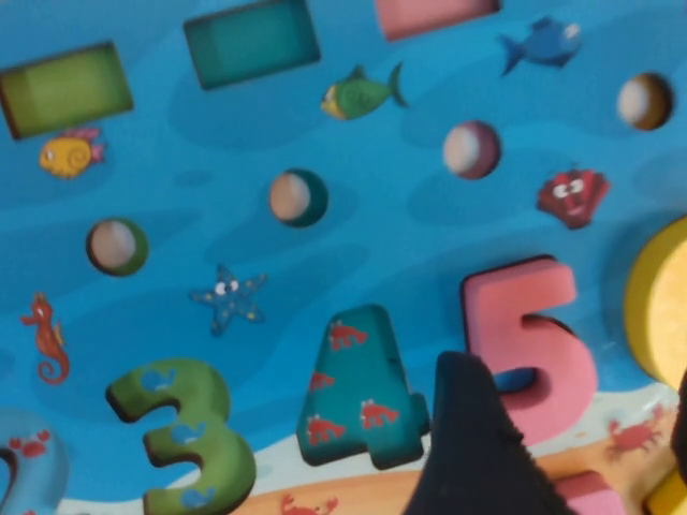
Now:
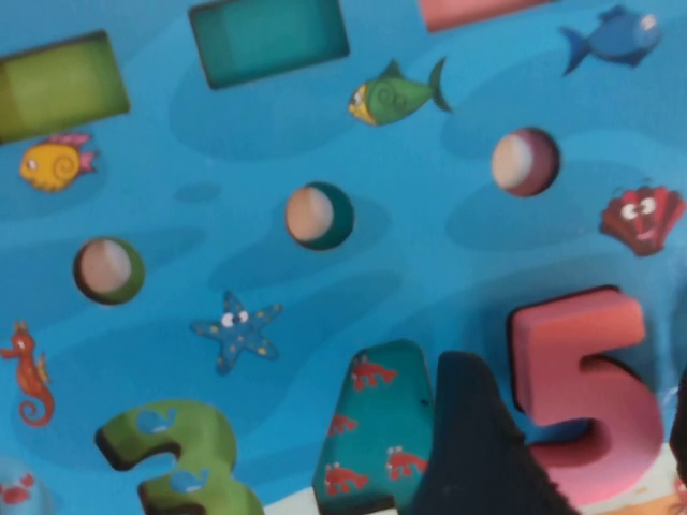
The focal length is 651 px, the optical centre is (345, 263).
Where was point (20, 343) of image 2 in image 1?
[39, 311]
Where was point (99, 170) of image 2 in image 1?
[107, 159]
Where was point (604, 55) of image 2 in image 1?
[536, 58]
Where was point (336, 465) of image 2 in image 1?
[317, 416]
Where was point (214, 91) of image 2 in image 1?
[206, 92]
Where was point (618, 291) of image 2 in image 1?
[554, 259]
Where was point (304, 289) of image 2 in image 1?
[285, 261]
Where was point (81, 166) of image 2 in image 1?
[92, 157]
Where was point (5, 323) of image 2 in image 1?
[26, 294]
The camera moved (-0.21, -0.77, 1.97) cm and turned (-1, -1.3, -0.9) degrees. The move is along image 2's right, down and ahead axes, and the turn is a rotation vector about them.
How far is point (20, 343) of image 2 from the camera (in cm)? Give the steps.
Match in image 1: (39, 311)
Lens distortion: small
Corrected for the turn = (39, 311) rotated by (1, 1.3, 0.9) degrees = (57, 295)
Parallax in y = 295 − 343 = -48 px
Pixels from centre = 295 − 263 = 32 px
Depth = (focal length × move down − pixels from centre × move ahead) ÷ parallax = (651 × (-0.77) − 32 × 1.97) ÷ (-48) = (-501.27 − 63.04) ÷ (-48) = -564.31 ÷ (-48) = 11.8 cm
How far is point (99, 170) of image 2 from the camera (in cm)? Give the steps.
Match in image 1: (107, 159)
Lens distortion: small
Corrected for the turn = (107, 159) rotated by (1, 1.3, 0.9) degrees = (125, 145)
Parallax in x = 125 − 99 = 26 px
Pixels from centre = 125 − 345 = -220 px
Depth = (focal length × move right − pixels from centre × move ahead) ÷ parallax = (651 × (-0.21) − (-220) × 1.97) ÷ 26 = (-136.71 − (-433.4)) ÷ 26 = 296.69 ÷ 26 = 11.4 cm
